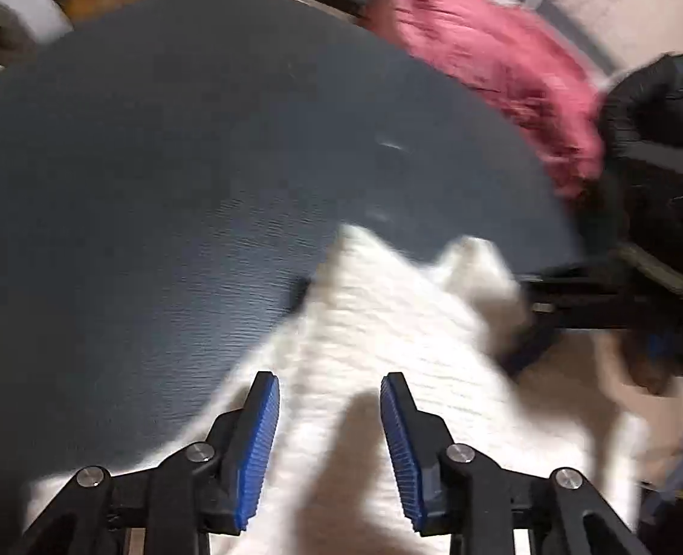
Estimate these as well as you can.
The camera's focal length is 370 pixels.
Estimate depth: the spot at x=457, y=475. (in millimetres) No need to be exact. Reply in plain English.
The range from the camera to the spot at x=457, y=475 is 69 millimeters.
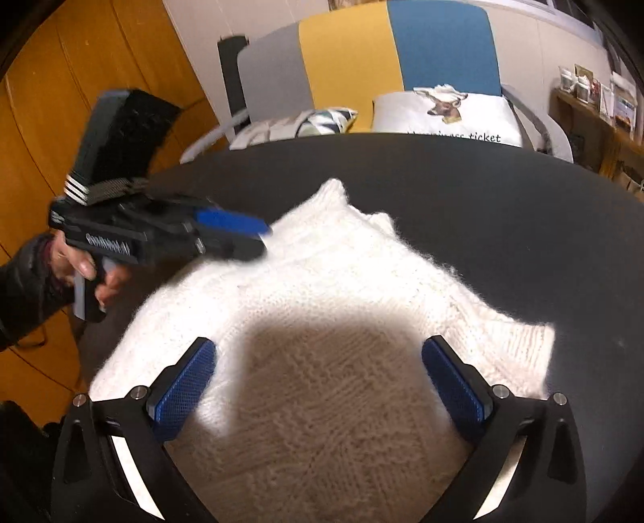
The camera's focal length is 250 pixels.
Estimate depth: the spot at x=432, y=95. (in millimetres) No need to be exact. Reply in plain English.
The range from the camera to the spot at x=432, y=95 is 566 millimeters.
